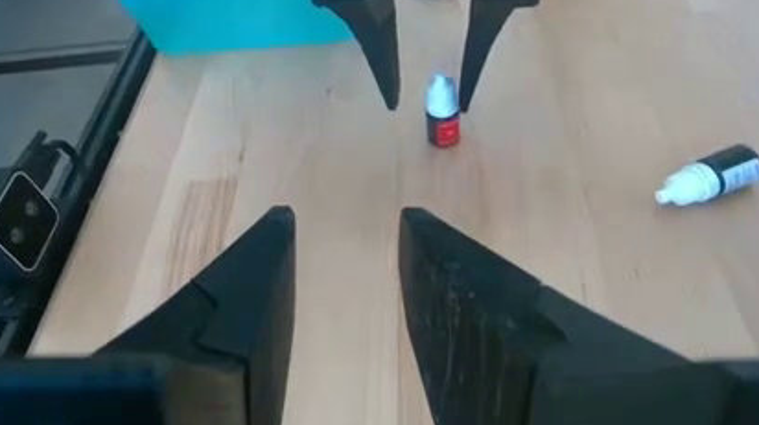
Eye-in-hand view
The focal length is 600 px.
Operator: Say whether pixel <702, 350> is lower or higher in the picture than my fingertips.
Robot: Lower
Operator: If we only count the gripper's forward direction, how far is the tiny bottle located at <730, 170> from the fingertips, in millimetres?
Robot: Approximately 157 millimetres
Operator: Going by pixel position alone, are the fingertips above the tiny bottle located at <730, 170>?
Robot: No
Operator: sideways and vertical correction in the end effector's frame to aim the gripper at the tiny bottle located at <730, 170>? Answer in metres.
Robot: 0.19 metres right; 0.05 metres down
